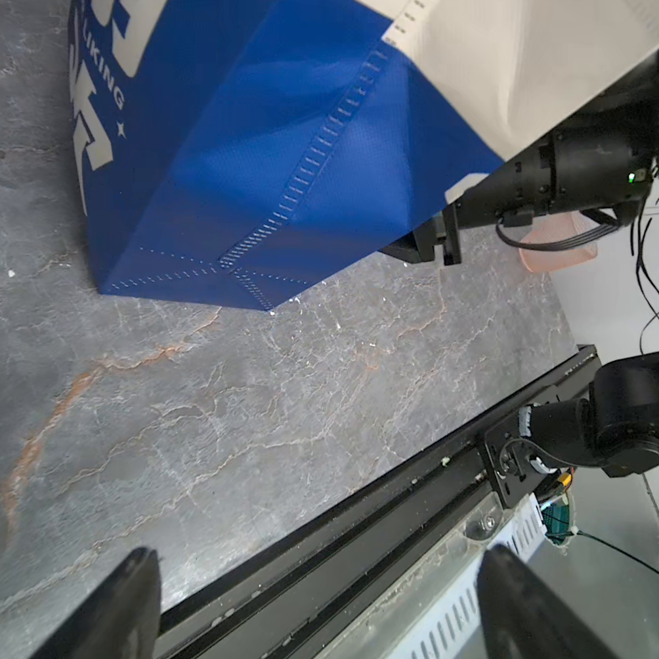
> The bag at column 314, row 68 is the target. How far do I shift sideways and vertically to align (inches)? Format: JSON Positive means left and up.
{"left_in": 0.0, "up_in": 3.5}
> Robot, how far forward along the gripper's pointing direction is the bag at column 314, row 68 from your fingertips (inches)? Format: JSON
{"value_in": 3.0}
